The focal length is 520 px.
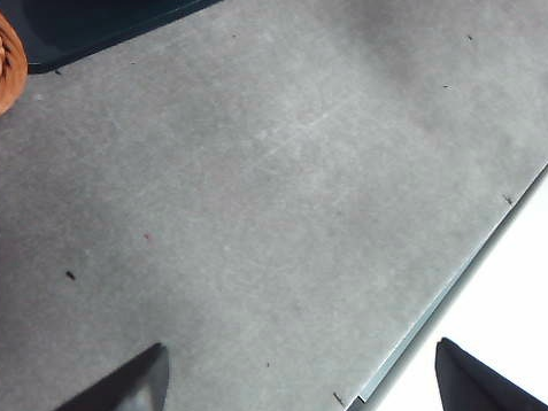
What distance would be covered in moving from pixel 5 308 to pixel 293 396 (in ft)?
0.495

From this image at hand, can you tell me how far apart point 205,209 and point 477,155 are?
230 millimetres

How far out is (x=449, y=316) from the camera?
338 mm

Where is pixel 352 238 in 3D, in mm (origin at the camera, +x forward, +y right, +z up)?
(337, 51, -21)

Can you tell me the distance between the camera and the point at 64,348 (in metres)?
0.254

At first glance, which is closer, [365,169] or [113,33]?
[113,33]

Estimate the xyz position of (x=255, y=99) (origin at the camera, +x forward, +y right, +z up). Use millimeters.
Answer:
(355, -12, 71)

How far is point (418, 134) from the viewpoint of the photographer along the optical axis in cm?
39.6

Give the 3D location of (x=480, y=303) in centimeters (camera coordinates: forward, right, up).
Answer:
(35.1, 14.3, -6.8)

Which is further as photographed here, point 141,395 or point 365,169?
point 365,169

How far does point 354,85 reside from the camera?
0.393 m

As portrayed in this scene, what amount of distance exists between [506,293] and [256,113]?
216mm

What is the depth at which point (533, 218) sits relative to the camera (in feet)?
1.318

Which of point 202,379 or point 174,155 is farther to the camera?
point 174,155

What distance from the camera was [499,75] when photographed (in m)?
0.462

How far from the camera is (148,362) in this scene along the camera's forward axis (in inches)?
4.30

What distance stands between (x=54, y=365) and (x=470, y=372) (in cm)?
21.2

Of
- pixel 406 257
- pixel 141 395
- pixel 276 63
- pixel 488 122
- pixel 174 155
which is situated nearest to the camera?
pixel 141 395

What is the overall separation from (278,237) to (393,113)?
0.147 m

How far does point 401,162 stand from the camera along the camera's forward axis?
1.241 ft

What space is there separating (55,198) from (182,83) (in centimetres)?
10.9

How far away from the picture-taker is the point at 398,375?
30.7 centimetres

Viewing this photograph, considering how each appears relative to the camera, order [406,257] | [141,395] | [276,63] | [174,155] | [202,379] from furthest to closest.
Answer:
[276,63], [406,257], [174,155], [202,379], [141,395]
